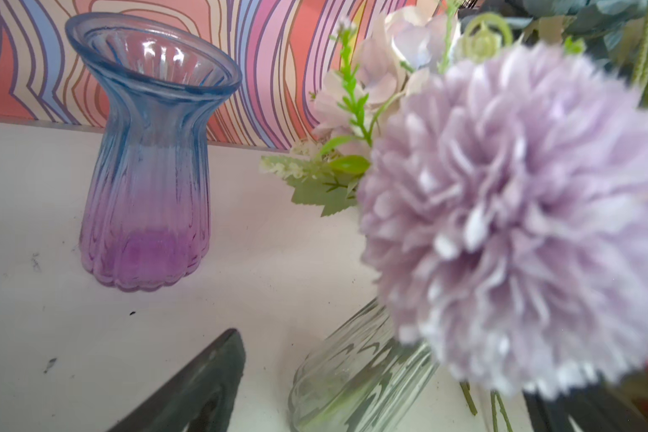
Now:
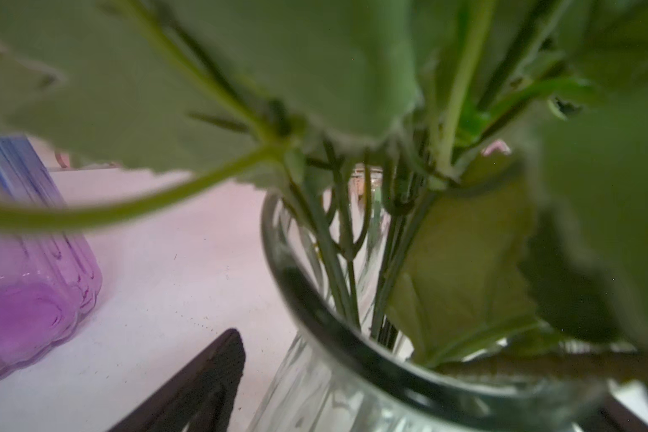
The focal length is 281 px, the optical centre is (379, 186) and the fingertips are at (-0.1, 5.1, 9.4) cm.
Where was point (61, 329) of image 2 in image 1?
[174, 273]
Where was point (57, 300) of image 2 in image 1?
[183, 254]
